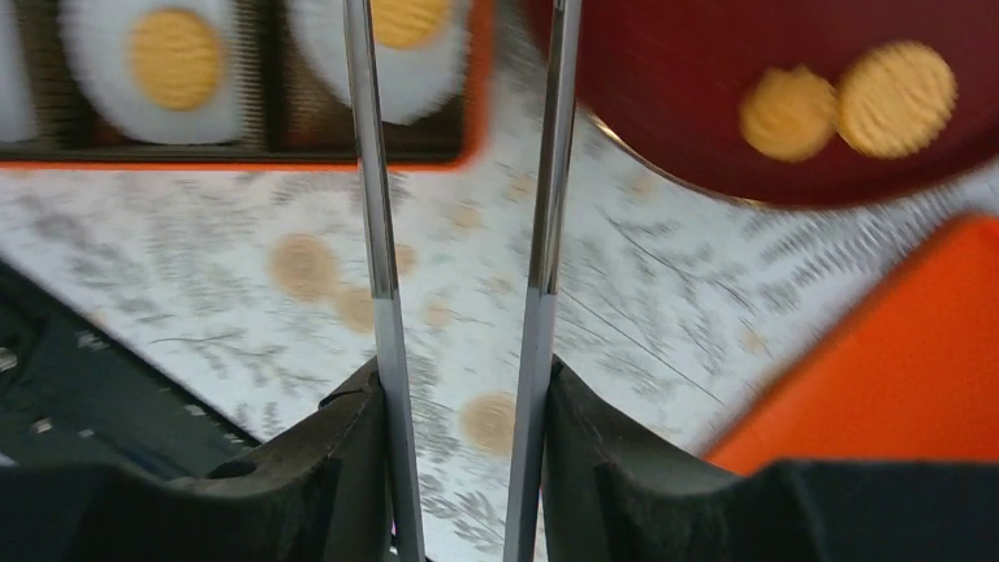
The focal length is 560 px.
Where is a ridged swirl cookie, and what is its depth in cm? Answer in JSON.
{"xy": [786, 111], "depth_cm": 26.1}
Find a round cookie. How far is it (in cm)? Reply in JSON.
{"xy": [898, 89], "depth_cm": 25.6}
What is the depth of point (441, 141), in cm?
28.4
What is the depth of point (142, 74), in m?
0.282
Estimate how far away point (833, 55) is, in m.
0.263
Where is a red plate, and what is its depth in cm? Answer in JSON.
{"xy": [687, 30], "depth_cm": 26.5}
